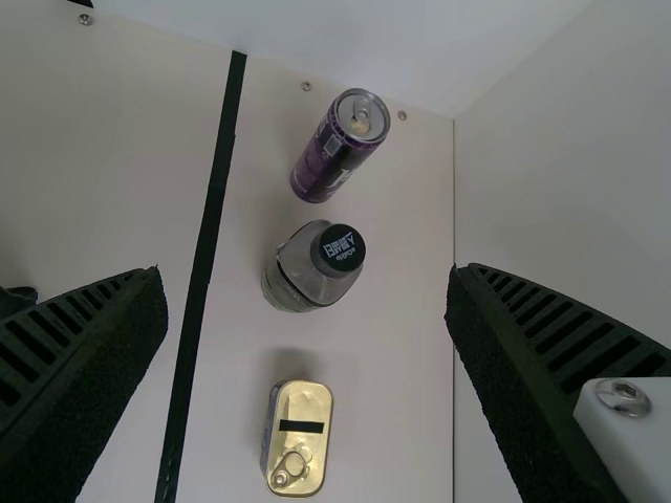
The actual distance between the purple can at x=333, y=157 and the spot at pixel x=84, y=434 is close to 13.4 inches.
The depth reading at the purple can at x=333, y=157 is 15.2 inches.
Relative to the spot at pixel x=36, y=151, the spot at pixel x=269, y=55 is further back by 4.3 inches.
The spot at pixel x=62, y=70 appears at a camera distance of 17.0 inches.
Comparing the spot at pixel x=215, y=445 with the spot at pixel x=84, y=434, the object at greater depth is the spot at pixel x=215, y=445.
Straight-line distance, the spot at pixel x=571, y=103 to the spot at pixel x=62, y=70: 20.8 inches.
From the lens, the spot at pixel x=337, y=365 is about 18.0 inches away.
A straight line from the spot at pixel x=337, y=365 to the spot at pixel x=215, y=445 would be 5.8 inches long.
